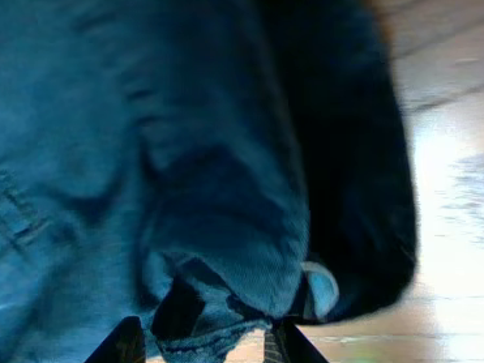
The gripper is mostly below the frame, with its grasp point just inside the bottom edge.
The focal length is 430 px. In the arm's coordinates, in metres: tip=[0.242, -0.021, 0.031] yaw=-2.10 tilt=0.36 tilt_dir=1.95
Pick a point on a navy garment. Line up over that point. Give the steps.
Navy garment: at (81, 124)
Spot straight below the gripper: (222, 261)
Error right in the picture ≈ -0.042 m
Error up in the picture ≈ 0.029 m
Picture right, in the arm's axes = (cos(yaw), sin(yaw)) = (cos(-2.10), sin(-2.10)) = (-0.505, -0.863)
Picture up, in the arm's axes = (-sin(yaw), cos(yaw)) = (0.863, -0.505)
Move = error right × picture right + error up × picture up = -0.042 × (-0.505, -0.863) + 0.029 × (0.863, -0.505) = (0.046, 0.022) m
Target = tip + move = (0.242, -0.021) + (0.046, 0.022) = (0.288, 0.001) m
Distance to move = √(0.046² + 0.022²) = 0.051 m
Lined up already (within 0.02 m)? 0.051 ≥ 0.02, so no
